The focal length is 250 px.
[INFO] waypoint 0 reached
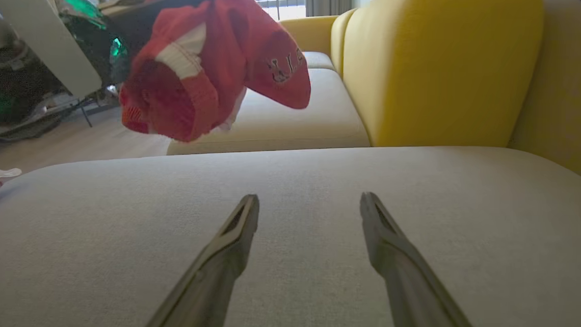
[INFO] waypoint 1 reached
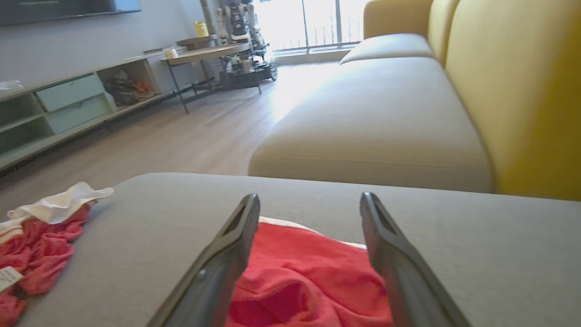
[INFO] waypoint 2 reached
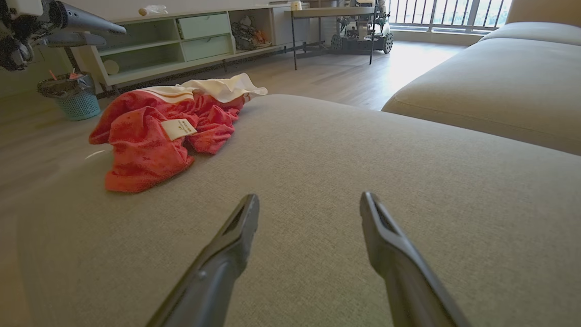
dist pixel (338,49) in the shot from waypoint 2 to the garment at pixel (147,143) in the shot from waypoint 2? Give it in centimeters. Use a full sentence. The garment at pixel (147,143) in the shot from waypoint 2 lies at a distance from pixel (338,49) in the shot from waypoint 2 of about 282.8 centimeters.
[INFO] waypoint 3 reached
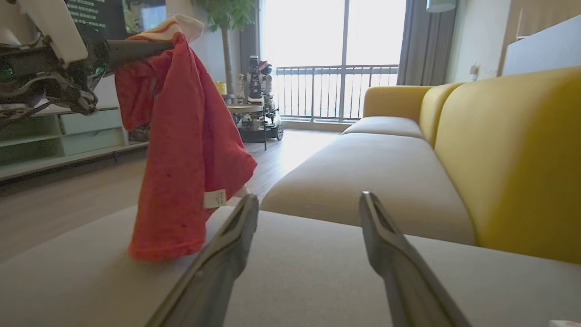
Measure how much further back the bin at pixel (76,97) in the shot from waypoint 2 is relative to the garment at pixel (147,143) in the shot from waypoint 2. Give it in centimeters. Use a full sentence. Along the optical axis, the bin at pixel (76,97) in the shot from waypoint 2 is offset behind the garment at pixel (147,143) in the shot from waypoint 2 by 128.9 centimeters.
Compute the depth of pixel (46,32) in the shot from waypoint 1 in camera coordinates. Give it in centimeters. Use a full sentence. The estimated depth of pixel (46,32) in the shot from waypoint 1 from the camera is 181.8 centimeters.
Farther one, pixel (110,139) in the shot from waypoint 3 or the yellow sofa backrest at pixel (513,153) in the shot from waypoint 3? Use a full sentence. Given pixel (110,139) in the shot from waypoint 3 and the yellow sofa backrest at pixel (513,153) in the shot from waypoint 3, the farther one from the lens is pixel (110,139) in the shot from waypoint 3.
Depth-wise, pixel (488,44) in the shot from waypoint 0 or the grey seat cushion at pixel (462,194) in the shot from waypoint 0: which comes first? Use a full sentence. Comparing pixel (488,44) in the shot from waypoint 0 and the grey seat cushion at pixel (462,194) in the shot from waypoint 0, the smaller distance from the camera belongs to the grey seat cushion at pixel (462,194) in the shot from waypoint 0.
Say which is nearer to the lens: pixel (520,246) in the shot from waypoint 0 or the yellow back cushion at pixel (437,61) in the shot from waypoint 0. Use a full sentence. Of pixel (520,246) in the shot from waypoint 0 and the yellow back cushion at pixel (437,61) in the shot from waypoint 0, the lower depth value goes to pixel (520,246) in the shot from waypoint 0.
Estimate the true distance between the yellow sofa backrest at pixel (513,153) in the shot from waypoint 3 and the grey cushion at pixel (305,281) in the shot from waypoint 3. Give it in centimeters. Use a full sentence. Measured point to point, the yellow sofa backrest at pixel (513,153) in the shot from waypoint 3 and the grey cushion at pixel (305,281) in the shot from waypoint 3 are 48.0 centimeters apart.
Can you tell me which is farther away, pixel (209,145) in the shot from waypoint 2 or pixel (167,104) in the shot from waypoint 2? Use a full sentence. Comparing how far pixel (209,145) in the shot from waypoint 2 and pixel (167,104) in the shot from waypoint 2 are from the camera, the farther is pixel (167,104) in the shot from waypoint 2.
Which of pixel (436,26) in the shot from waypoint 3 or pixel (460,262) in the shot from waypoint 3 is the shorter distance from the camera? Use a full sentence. Of pixel (436,26) in the shot from waypoint 3 and pixel (460,262) in the shot from waypoint 3, the camera is closer to pixel (460,262) in the shot from waypoint 3.
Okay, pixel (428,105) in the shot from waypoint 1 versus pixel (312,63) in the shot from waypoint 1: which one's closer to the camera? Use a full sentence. Between pixel (428,105) in the shot from waypoint 1 and pixel (312,63) in the shot from waypoint 1, the one closer to the camera is pixel (428,105) in the shot from waypoint 1.
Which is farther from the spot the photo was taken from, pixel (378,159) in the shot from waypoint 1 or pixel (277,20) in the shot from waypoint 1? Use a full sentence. Between pixel (378,159) in the shot from waypoint 1 and pixel (277,20) in the shot from waypoint 1, the greater distance from the camera belongs to pixel (277,20) in the shot from waypoint 1.
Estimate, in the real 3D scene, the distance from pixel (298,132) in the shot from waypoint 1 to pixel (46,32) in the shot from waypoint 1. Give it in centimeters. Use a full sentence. The 3D distance between pixel (298,132) in the shot from waypoint 1 and pixel (46,32) in the shot from waypoint 1 comes to 230.4 centimeters.
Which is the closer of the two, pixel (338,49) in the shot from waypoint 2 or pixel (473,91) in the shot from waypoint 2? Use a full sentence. Looking at pixel (338,49) in the shot from waypoint 2 and pixel (473,91) in the shot from waypoint 2, what sits nearer the lens is pixel (473,91) in the shot from waypoint 2.
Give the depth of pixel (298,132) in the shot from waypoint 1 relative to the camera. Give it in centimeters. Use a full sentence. Pixel (298,132) in the shot from waypoint 1 is at a depth of 67.3 centimeters.
